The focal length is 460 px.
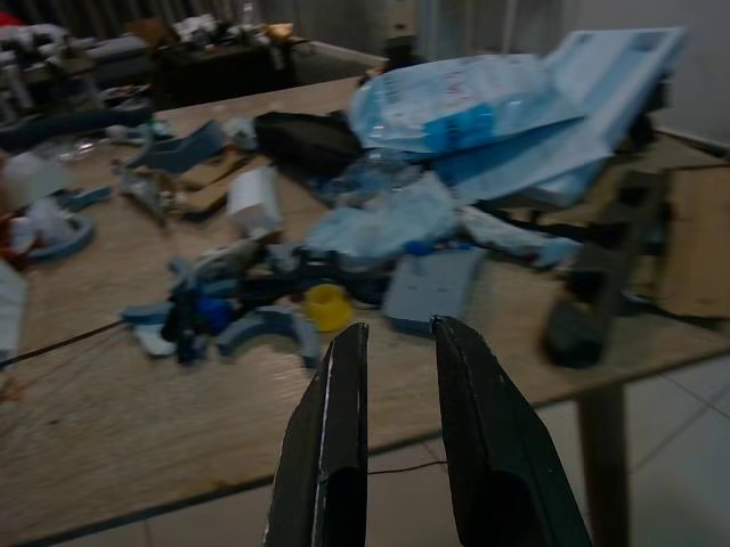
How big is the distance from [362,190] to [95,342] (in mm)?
222

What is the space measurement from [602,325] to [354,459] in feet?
0.745

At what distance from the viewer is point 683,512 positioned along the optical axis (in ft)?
2.748

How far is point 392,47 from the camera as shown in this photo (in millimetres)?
492

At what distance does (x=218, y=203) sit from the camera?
447 mm

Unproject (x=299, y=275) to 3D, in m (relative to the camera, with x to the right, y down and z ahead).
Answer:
(-0.042, 0.003, 0.321)

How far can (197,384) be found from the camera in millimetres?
275

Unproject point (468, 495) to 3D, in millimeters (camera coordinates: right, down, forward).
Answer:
(17, 35, 73)

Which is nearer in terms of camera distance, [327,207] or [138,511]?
[138,511]

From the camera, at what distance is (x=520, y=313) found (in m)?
0.295

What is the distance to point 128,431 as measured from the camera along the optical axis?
253 millimetres

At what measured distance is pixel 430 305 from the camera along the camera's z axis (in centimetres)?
29.3

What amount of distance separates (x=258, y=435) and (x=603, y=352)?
187 mm

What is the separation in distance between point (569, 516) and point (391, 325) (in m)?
0.239

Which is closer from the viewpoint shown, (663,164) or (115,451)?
(115,451)

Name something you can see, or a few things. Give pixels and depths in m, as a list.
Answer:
- small yellow cap (327, 307): 0.298 m

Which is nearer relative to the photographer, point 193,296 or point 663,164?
point 193,296

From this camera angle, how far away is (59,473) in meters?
0.237
